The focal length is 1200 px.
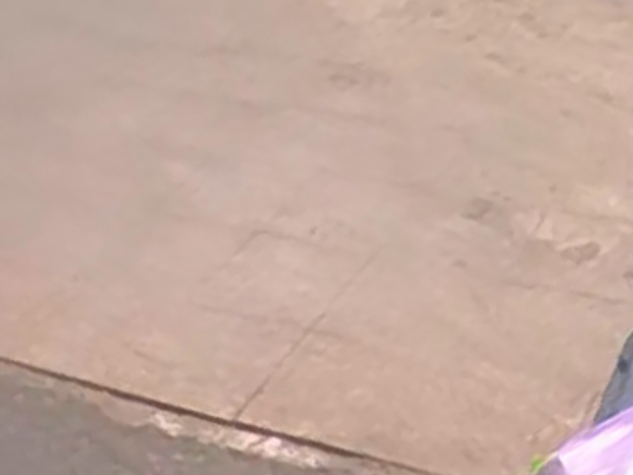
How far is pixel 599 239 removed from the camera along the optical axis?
8.113 feet

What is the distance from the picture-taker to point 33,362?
226.1cm

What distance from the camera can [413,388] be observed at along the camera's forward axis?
218.1 cm

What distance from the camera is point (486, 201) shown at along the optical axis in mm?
2584

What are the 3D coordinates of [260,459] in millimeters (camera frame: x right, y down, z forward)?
(-93, 374, 1998)

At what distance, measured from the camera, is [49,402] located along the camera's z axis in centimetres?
215.1

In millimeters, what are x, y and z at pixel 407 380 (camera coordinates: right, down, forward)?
(167, 263, 2178)

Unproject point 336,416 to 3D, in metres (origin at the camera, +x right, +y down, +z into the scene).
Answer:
(0.035, 0.323, 2.138)

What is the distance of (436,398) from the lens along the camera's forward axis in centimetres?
218.2

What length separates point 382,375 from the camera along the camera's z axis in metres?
2.184

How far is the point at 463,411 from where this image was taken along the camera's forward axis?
85.79 inches

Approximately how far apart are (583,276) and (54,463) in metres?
1.031

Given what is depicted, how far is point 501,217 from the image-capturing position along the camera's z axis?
2587 millimetres
